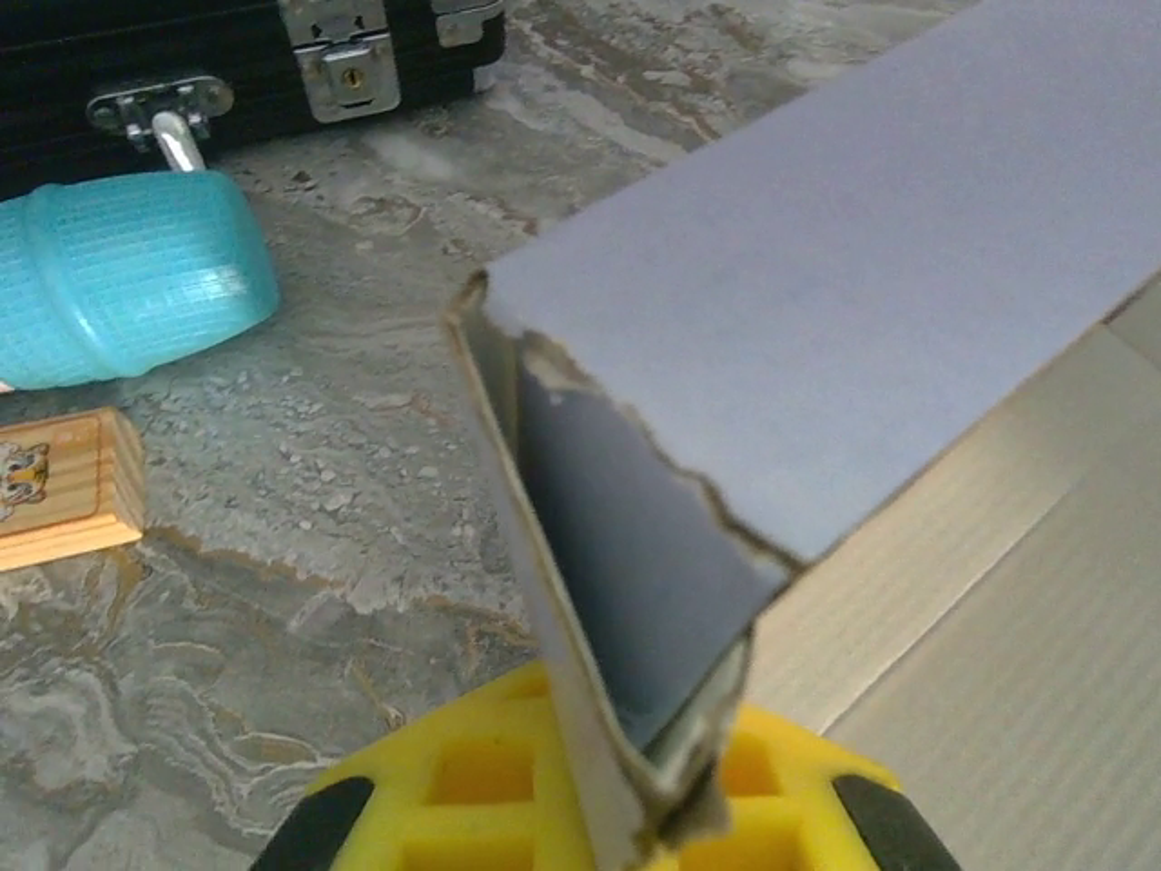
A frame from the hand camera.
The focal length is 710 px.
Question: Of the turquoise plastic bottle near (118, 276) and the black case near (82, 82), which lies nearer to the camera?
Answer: the turquoise plastic bottle

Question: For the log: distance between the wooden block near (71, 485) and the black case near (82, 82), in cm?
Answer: 10.4 cm

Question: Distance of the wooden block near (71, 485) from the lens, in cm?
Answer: 15.5 cm

